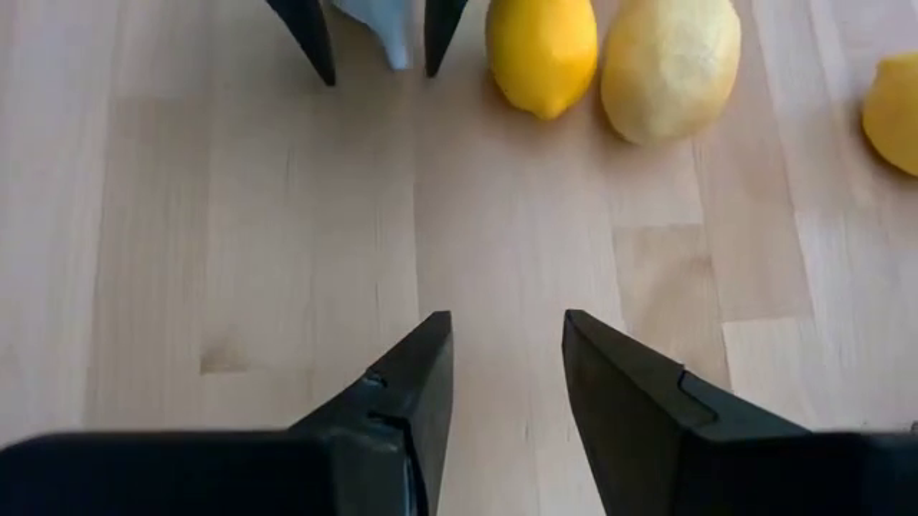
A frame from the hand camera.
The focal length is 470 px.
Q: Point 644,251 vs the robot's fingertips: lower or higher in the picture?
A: higher
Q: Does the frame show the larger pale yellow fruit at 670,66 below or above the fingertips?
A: above
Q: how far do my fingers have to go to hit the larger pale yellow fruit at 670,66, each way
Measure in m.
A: right: 0.076 m, up: 0.062 m, forward: 0.108 m
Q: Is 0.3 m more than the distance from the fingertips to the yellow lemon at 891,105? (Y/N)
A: Y
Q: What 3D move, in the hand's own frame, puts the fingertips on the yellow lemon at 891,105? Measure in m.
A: right: 0.198 m, up: 0.046 m, forward: 0.139 m
